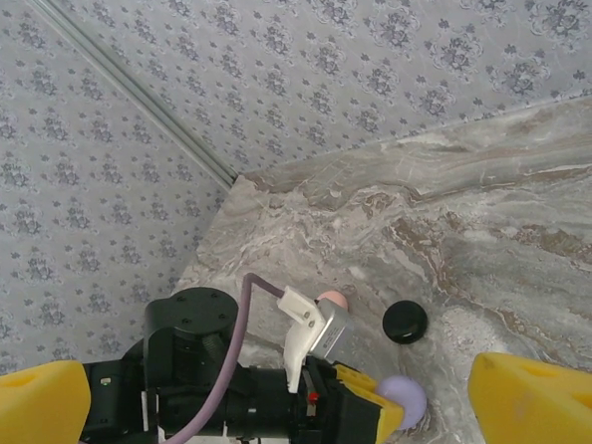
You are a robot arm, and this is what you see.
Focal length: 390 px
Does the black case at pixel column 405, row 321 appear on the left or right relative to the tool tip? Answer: Right
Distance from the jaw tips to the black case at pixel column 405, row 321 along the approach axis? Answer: 26.3 cm
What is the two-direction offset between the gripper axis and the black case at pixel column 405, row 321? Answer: Right 13.8 cm; down 20.1 cm
